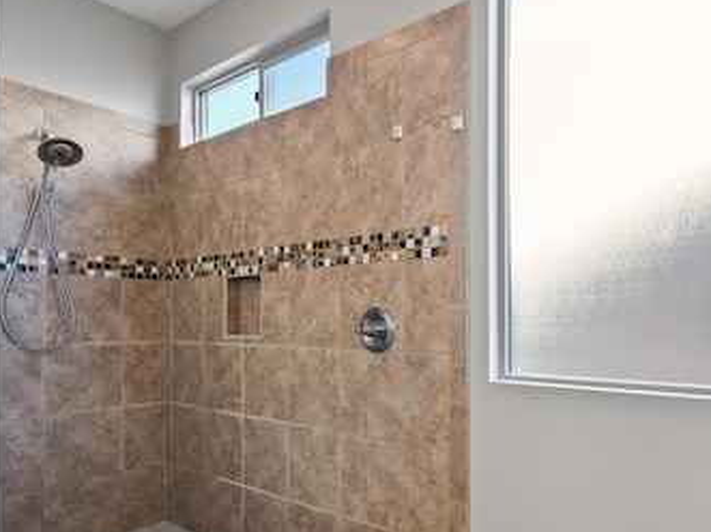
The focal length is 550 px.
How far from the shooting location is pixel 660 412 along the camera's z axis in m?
1.28

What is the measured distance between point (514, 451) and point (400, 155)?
111cm

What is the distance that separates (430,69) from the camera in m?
1.95

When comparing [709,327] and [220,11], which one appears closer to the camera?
[709,327]

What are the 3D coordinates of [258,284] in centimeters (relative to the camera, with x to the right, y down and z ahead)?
(-41, 10, 270)

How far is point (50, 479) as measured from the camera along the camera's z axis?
2.80 metres

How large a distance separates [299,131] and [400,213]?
711 mm

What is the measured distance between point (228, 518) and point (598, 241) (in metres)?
2.20

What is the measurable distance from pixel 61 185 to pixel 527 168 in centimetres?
224

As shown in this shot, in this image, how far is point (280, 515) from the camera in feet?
7.96

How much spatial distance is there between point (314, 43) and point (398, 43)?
2.13 ft

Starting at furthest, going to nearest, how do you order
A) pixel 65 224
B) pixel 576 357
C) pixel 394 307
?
1. pixel 65 224
2. pixel 394 307
3. pixel 576 357

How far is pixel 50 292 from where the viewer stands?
2890 mm

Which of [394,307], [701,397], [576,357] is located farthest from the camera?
[394,307]

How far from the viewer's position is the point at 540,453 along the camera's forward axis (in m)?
1.54

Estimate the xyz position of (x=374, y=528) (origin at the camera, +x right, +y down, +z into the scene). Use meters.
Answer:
(0.08, 1.00, 2.00)

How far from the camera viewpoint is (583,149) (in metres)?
1.59

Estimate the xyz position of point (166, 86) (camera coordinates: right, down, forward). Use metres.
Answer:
(-0.95, -0.93, 3.35)

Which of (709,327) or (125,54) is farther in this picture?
(125,54)

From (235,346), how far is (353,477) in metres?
0.95

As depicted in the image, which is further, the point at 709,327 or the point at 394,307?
the point at 394,307

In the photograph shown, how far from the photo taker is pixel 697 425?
1.21 metres

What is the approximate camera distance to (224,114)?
3162 mm
